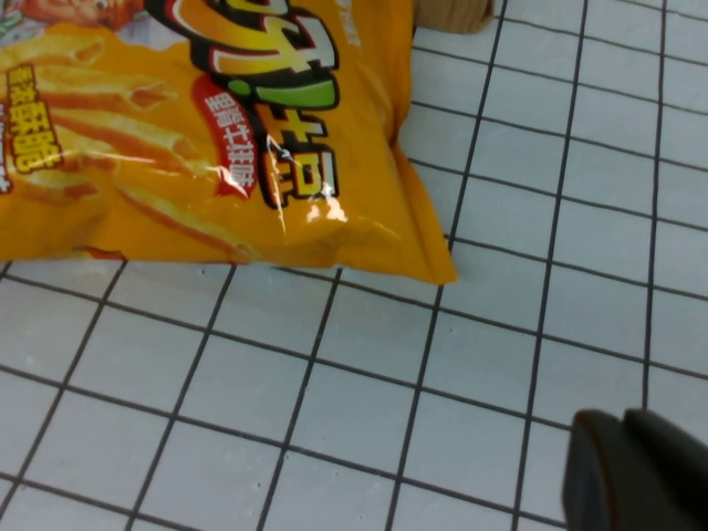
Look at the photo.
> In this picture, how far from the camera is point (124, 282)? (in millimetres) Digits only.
302
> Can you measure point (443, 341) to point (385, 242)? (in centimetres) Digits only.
5.4
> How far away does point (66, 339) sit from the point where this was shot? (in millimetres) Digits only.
289
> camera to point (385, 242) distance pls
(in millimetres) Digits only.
282
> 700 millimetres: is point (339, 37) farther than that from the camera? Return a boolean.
false
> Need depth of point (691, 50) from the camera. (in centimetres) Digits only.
39.7
